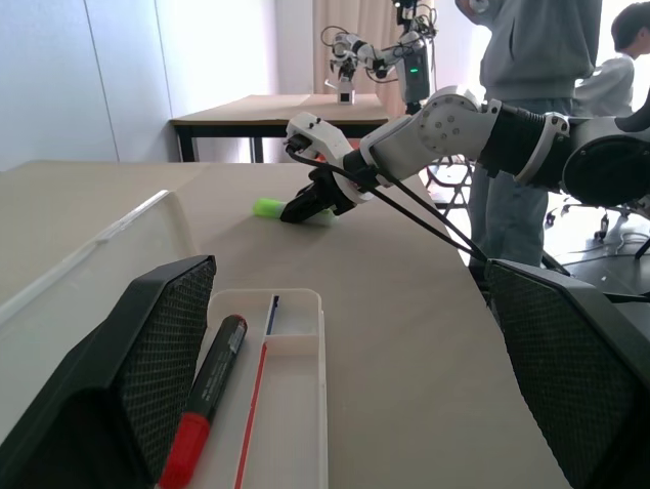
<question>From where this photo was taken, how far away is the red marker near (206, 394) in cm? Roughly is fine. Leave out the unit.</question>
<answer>24</answer>
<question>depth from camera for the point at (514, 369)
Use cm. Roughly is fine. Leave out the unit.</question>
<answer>9</answer>
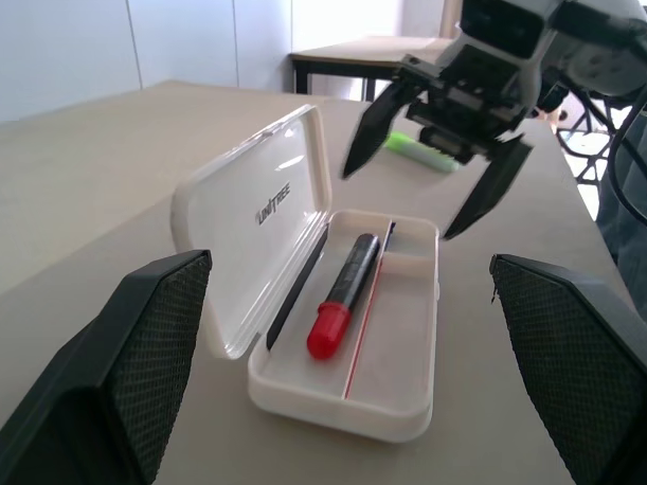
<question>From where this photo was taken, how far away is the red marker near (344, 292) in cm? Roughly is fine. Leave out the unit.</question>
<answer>27</answer>
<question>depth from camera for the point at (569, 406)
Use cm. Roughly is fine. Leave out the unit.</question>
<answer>7</answer>
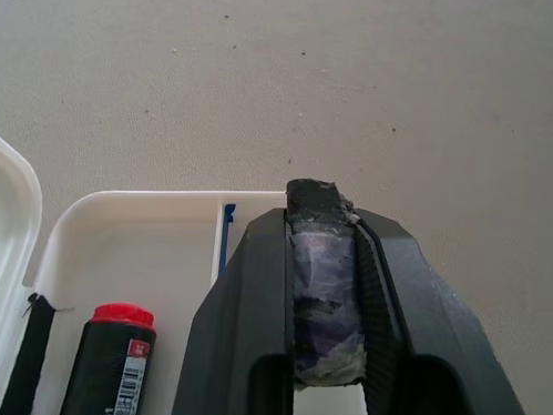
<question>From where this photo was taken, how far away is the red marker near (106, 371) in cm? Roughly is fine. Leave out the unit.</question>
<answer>14</answer>
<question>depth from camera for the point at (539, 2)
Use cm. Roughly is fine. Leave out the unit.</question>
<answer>24</answer>
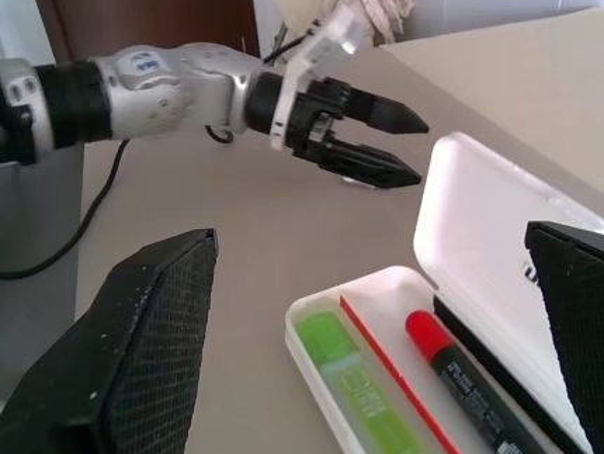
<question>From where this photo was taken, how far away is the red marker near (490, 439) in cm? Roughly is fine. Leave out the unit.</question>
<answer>26</answer>
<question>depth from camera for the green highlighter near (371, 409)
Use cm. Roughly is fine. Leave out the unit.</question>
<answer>28</answer>
